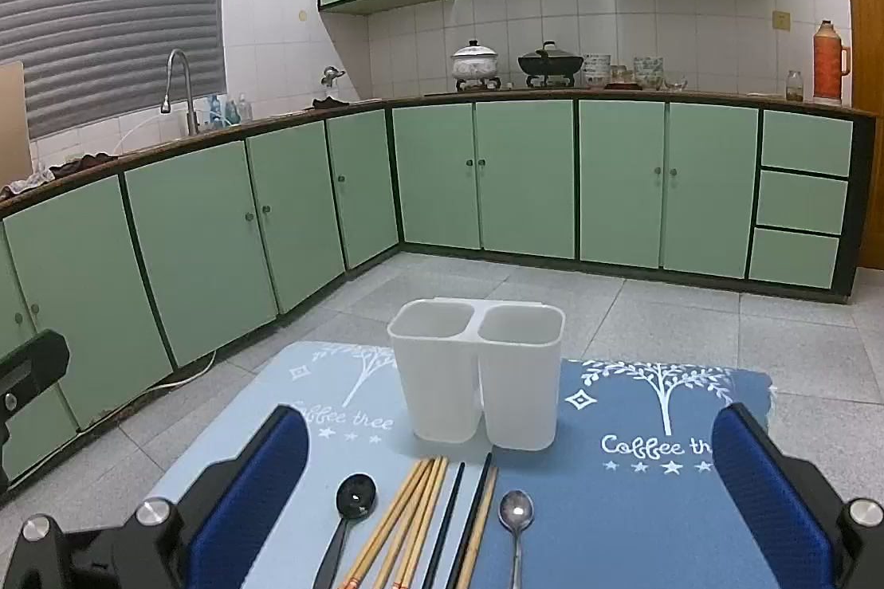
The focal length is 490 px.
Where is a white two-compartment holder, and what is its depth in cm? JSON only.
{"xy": [467, 359], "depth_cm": 41.4}
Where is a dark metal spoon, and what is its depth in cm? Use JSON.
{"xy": [356, 496], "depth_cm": 37.5}
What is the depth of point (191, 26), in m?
1.644
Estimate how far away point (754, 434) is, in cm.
9.5
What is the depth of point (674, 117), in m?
1.731
